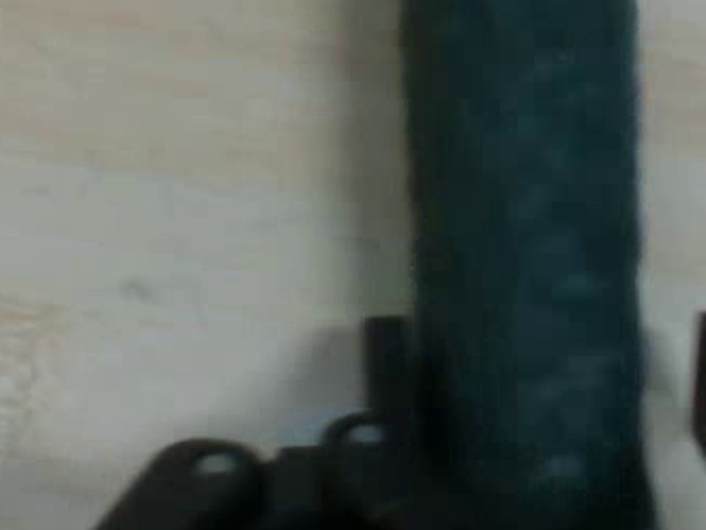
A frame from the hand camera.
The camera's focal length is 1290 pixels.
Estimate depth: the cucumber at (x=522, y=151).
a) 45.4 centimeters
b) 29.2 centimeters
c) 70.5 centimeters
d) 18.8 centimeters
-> d
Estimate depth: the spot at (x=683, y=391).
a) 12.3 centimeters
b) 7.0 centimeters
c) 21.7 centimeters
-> c
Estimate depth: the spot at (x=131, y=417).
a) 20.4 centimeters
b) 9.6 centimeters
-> a
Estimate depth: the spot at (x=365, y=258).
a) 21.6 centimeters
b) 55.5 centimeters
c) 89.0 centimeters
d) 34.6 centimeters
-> a
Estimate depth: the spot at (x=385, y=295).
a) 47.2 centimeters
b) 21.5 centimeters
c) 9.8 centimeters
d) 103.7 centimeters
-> b
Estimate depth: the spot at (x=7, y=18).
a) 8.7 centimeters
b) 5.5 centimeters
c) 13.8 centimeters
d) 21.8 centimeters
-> d
